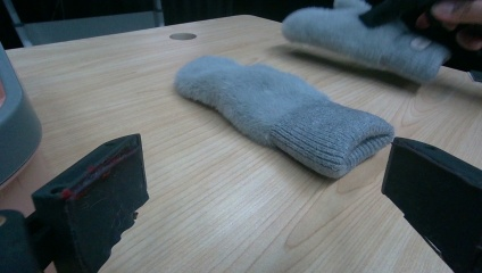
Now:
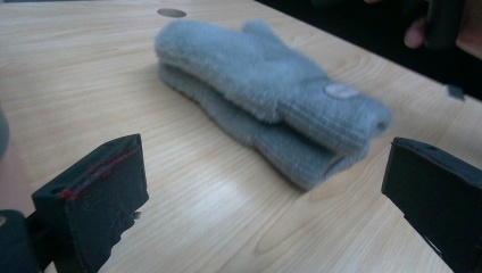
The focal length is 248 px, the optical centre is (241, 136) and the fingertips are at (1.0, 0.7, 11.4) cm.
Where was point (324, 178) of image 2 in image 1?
[350, 168]
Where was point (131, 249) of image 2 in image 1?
[159, 250]
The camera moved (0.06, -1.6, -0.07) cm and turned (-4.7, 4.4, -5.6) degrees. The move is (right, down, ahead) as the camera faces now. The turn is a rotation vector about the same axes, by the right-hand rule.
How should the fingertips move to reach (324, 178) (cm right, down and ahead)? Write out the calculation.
In image 1: (350, 168)
Lens distortion: small
Without the rotation = (350, 168) rotated by (4.7, -4.4, 5.6) degrees = (325, 156)
Parallax in y = 156 - 178 = -22 px
Pixels from centre = 156 - 136 = 20 px
Depth = (focal length · move down - pixels from centre · move ahead) / parallax = (248 · (-1.6) - 20 · (-0.07)) / (-22) = (-396.8 - (-1.4)) / (-22) = -395.4 / (-22) = 18.0 cm
Right of the camera = (x - centre x) · depth / focal length = (324 - 241) · 18.0 / 248 = 6.0 cm
Down from the camera = (y - centre y) · depth / focal length = (178 - 136) · 18.0 / 248 = 3.0 cm
Offset = (right, down, depth) - fingertips = (6.0, 3.0, 18.0) - (1.0, 0.7, 11.4) = (5.0, 2.3, 6.6) cm
Would the fingertips close on that exact spot? no
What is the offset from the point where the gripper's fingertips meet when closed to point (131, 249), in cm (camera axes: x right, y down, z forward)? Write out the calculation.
In image 1: (159, 250)
Lens distortion: small
Without the rotation = (159, 250) rotated by (4.7, -4.4, 5.6) degrees = (131, 220)
Parallax in y = 220 - 249 = -29 px
Pixels from centre = 220 - 136 = 84 px
Depth = (focal length · move down - pixels from centre · move ahead) / parallax = (248 · (-1.6) - 84 · (-0.07)) / (-29) = (-396.8 - (-5.88)) / (-29) = -390.92 / (-29) = 13.5 cm
Right of the camera = (x - centre x) · depth / focal length = (131 - 241) · 13.5 / 248 = -6.0 cm
Down from the camera = (y - centre y) · depth / focal length = (249 - 136) · 13.5 / 248 = 6.2 cm
Offset = (right, down, depth) - fingertips = (-6.0, 6.2, 13.5) - (1.0, 0.7, 11.4) = (-7.0, 5.5, 2.1) cm
Would the fingertips close on that exact spot? no
